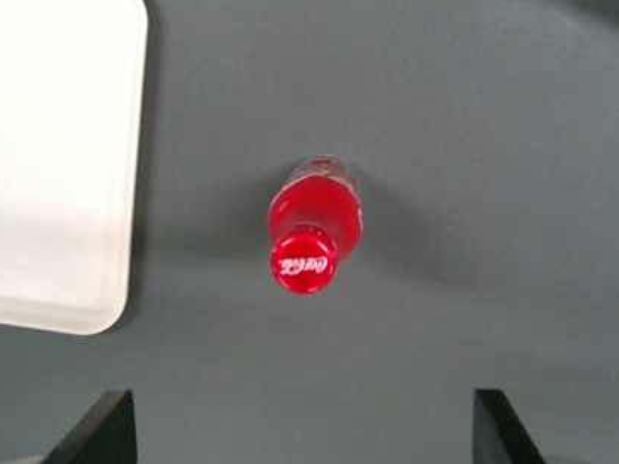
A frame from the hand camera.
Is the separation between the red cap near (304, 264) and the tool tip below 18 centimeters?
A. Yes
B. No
A.

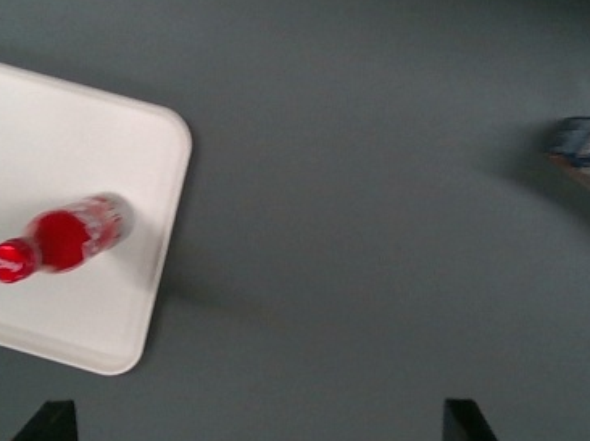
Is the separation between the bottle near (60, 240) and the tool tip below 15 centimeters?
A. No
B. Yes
A.

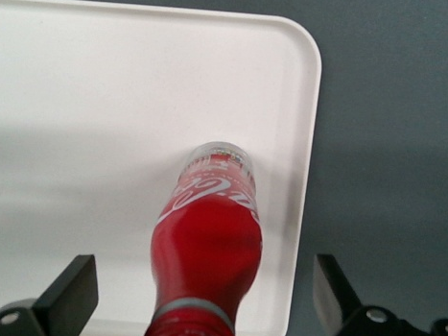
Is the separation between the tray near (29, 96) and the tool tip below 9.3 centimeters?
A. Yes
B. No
B.

